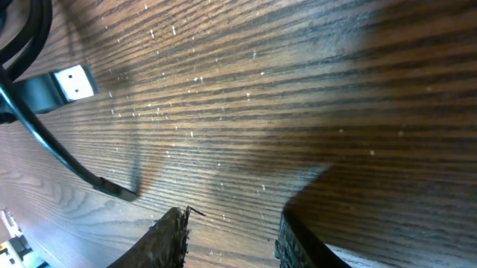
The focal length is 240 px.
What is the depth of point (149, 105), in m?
0.12
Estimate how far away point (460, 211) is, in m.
0.06
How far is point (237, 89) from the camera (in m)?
0.09
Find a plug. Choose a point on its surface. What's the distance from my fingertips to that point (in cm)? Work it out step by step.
Where the fingertips would meet: at (235, 221), depth ~ 9.5 cm
Plug: at (73, 81), depth ~ 12.4 cm
Forward = object depth - fingertip depth = 12.4 - 9.5 = 2.9 cm
Right of the fingertips ~ -8.4 cm
Down from the fingertips ~ -6.2 cm
Straight-line distance = sqrt(forward**2 + right**2 + down**2) = sqrt(2.9**2 + (-8.4)**2 + (-6.2)**2) = 10.8 cm
